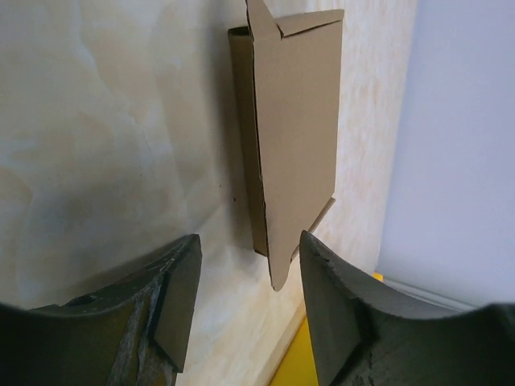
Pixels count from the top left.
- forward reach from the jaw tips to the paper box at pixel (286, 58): 0.056 m
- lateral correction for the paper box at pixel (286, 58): right
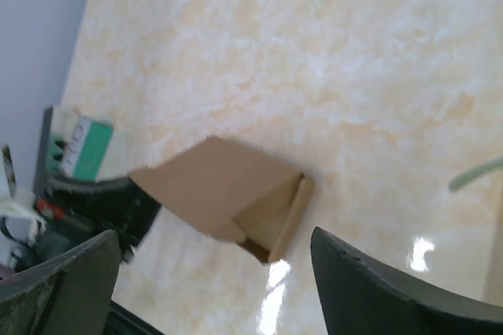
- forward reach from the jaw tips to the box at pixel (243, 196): 0.091 m
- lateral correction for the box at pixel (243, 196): right
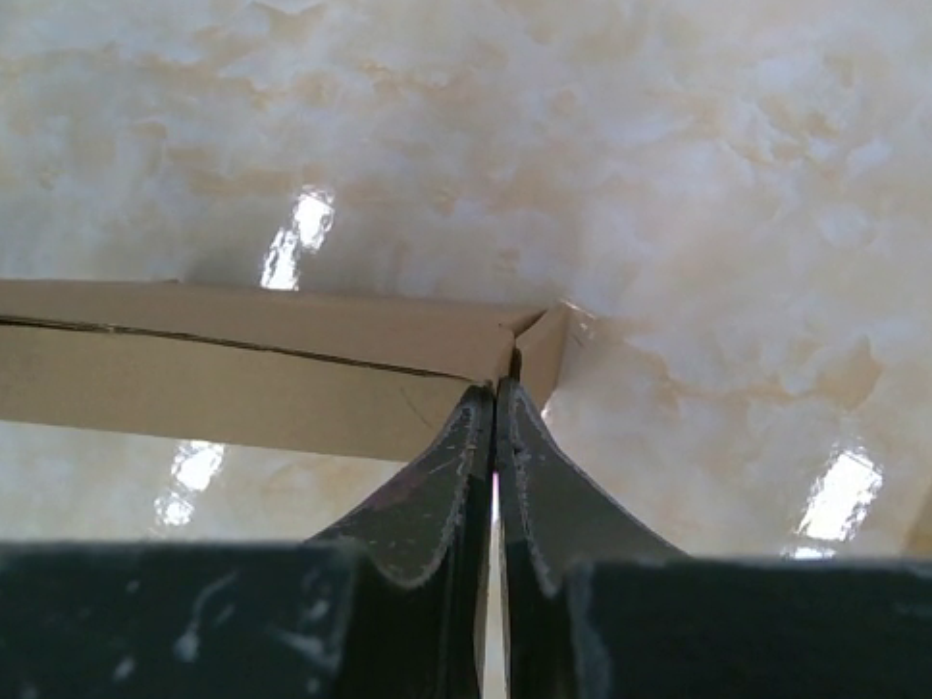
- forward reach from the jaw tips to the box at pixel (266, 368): 0.011 m
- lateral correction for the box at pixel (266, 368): left
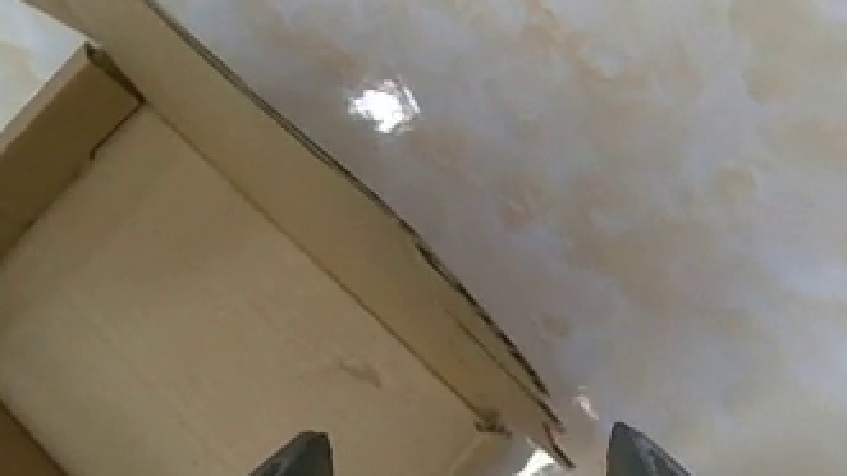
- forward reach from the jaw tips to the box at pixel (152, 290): 0.083 m
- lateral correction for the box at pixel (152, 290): left
